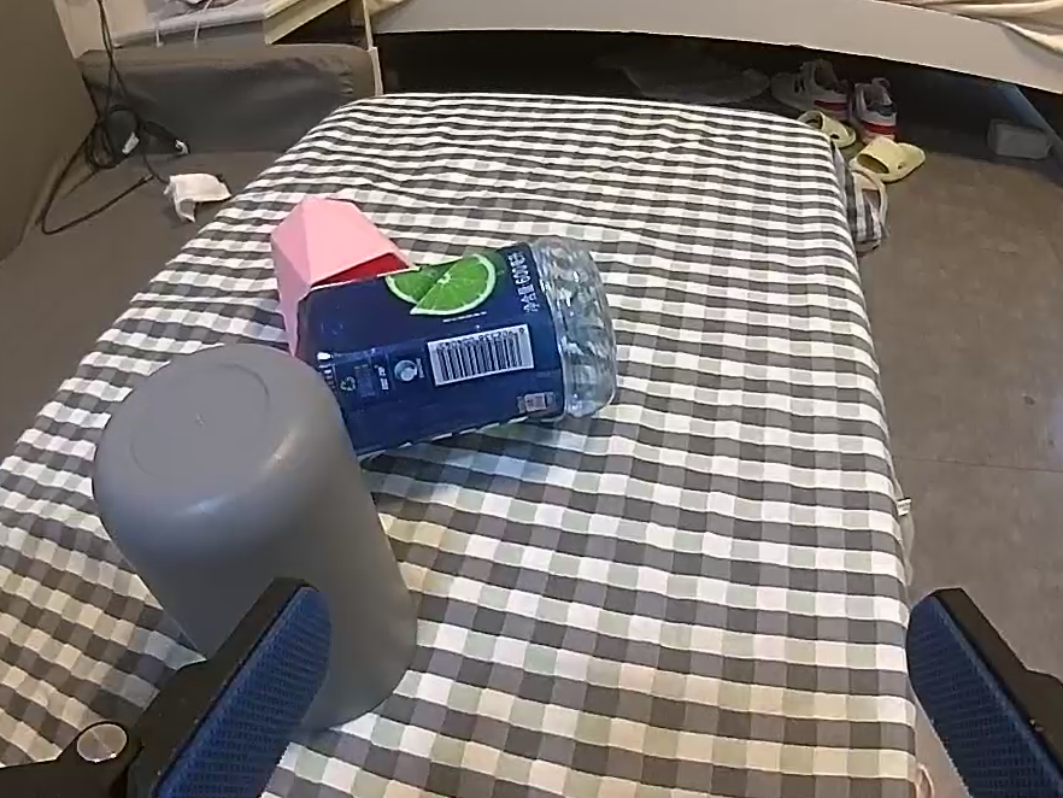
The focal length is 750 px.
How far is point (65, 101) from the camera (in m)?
0.87
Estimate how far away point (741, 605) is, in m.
0.24
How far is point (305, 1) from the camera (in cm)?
120.6
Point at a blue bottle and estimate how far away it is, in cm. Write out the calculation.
Pixel: (504, 334)
Edge pixels: (441, 262), (473, 428)
Size in pixels = √((473 − 441)² + (428 − 262)²) = 169 px
Real size ≈ 6.0 cm
Depth = focal length × real size / size in pixels = 750 × 6.0 / 169 = 26.6 cm
